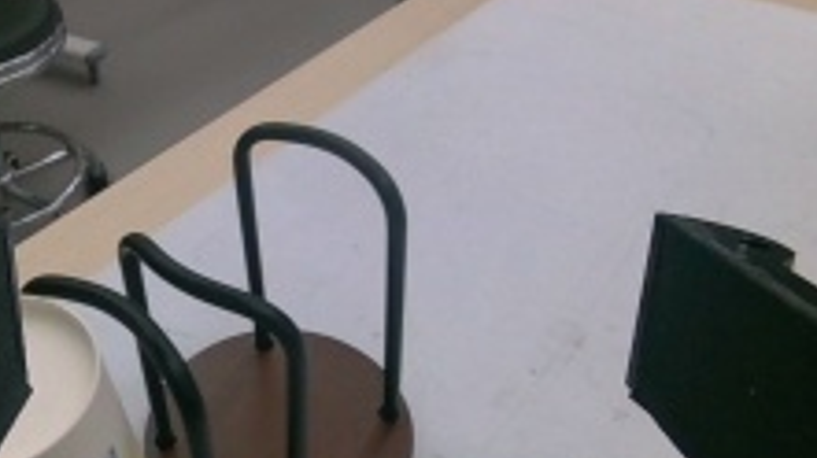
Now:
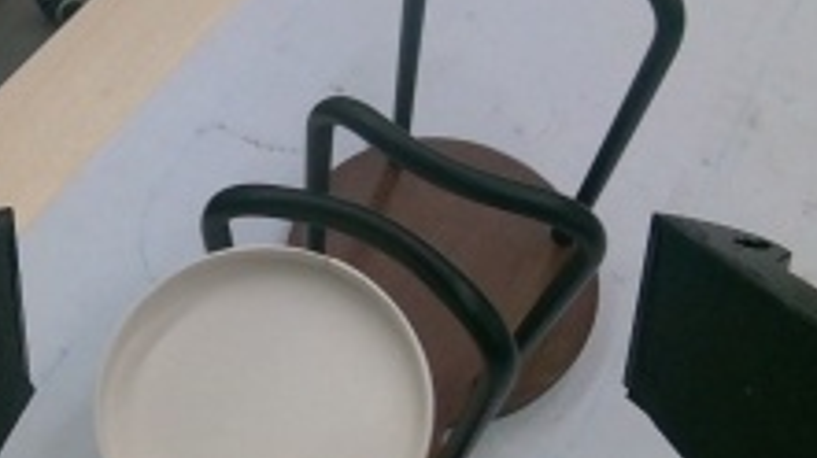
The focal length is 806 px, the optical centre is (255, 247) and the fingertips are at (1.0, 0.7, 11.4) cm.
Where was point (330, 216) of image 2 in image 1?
[111, 309]
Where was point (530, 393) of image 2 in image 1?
out of view
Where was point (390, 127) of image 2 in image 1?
[171, 263]
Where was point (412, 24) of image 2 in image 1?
[249, 223]
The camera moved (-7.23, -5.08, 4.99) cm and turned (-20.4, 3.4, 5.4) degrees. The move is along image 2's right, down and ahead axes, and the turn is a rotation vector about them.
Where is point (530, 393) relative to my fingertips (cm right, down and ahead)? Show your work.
Match in image 1: out of view, so can't triangulate
Depth ≈ 25.8 cm
Right of the camera = (x - centre x) × depth / focal length = (530 - 255) × 25.8 / 806 = 8.8 cm
Down from the camera = (y - centre y) × depth / focal length = (393 - 247) × 25.8 / 806 = 4.7 cm
From the fingertips = (right, down, depth) - fingertips = (8.8, 4.7, 25.8) - (1.0, 0.7, 11.4) = (7.8, 4.0, 14.4) cm
Would the fingertips close on that exact spot? no
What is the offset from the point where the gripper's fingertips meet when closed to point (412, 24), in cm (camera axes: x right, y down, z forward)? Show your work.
Match in image 1: (249, 223)
Lens distortion: small
With the camera's turn undone = (249, 223) rotated by (20.4, -3.4, -5.4) degrees = (181, -77)
Disparity in x = 181 - 412 = -231 px
Pixels from centre = 181 - 255 = -74 px
Depth = (focal length × move right - pixels from centre × move ahead) / disparity = (806 × (-7.23) - (-74) × 4.99) / (-231) = (-5827.38 - (-369.26)) / (-231) = -5458.12 / (-231) = 23.6 cm
Right of the camera = (x - centre x) × depth / focal length = (412 - 255) × 23.6 / 806 = 4.6 cm
Down from the camera = (y - centre y) × depth / focal length = (24 - 247) × 23.6 / 806 = -6.5 cm
From the fingertips = (right, down, depth) - fingertips = (4.6, -6.5, 23.6) - (1.0, 0.7, 11.4) = (3.6, -7.2, 12.2) cm
Would the fingertips close on that exact spot? no
